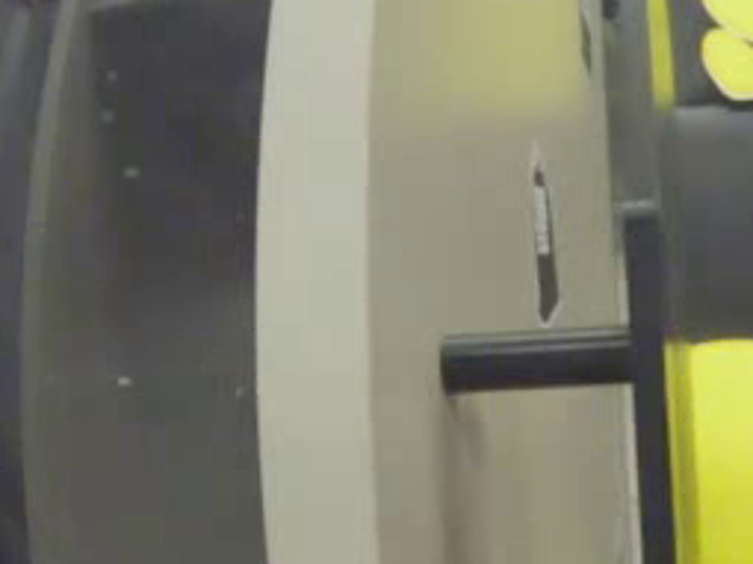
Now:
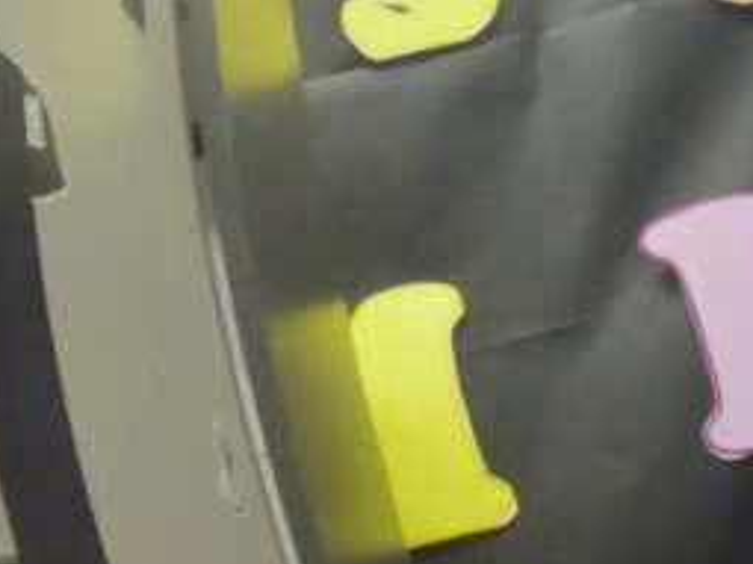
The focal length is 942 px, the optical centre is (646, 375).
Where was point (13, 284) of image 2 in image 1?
moved
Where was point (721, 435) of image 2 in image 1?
out of view
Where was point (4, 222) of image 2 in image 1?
moved
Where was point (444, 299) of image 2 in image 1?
out of view
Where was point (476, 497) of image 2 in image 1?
out of view
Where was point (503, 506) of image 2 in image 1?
out of view
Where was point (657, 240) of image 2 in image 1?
out of view
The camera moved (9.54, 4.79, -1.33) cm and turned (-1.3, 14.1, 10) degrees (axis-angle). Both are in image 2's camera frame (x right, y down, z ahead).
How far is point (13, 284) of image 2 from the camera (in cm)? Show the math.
In image 1: it moved, so can't triangulate
Depth by eye: about 14.4 cm
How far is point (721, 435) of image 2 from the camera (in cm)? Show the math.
In image 1: out of view, so can't triangulate
Depth by eye: about 91.4 cm
